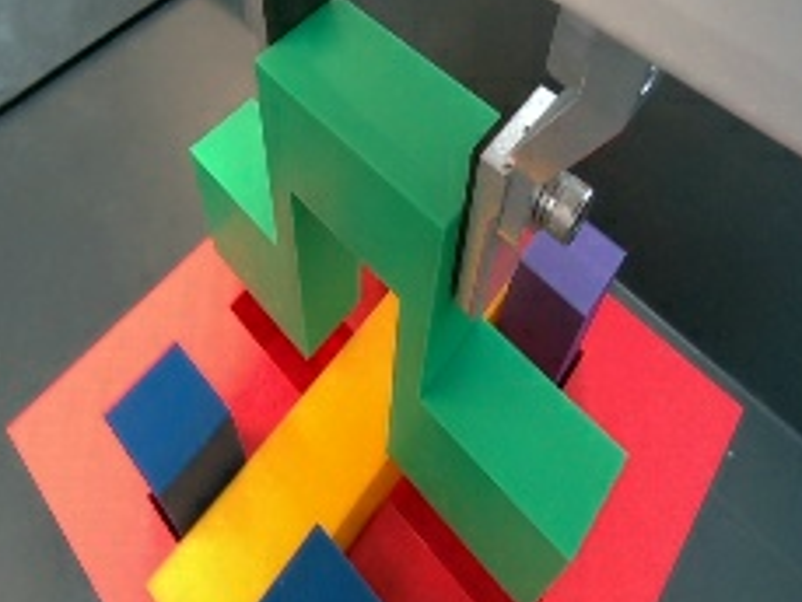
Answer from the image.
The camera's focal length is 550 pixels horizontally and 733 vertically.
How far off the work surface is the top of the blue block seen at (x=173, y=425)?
0.108 metres

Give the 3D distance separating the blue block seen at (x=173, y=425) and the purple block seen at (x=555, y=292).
0.139 metres

